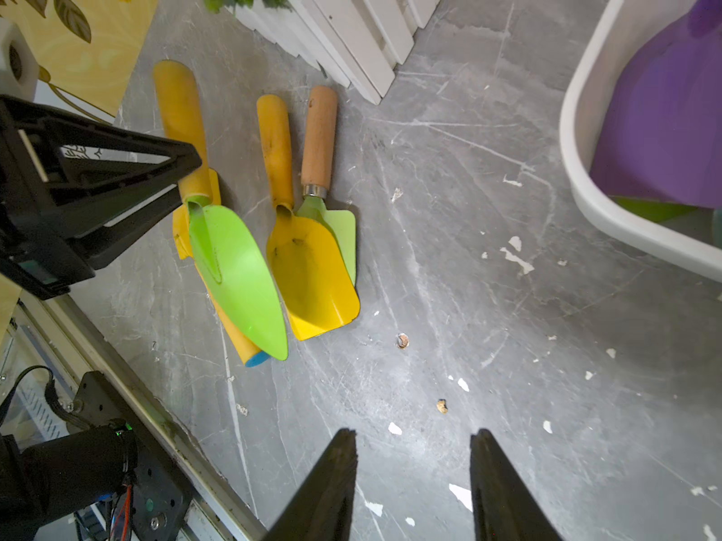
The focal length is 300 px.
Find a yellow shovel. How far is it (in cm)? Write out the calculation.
Position in the image: (303, 254)
Endpoints: (261, 145), (331, 329)
Apparent span = sqrt((331 - 261)^2 + (329 - 145)^2) = 197 px
Physical span: about 15.5 cm
Distance = focal length * physical span / apparent span = 300 * 15.5 / 197 = 23.6 cm
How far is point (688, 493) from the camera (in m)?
0.16
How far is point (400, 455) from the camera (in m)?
0.22
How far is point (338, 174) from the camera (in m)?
0.26
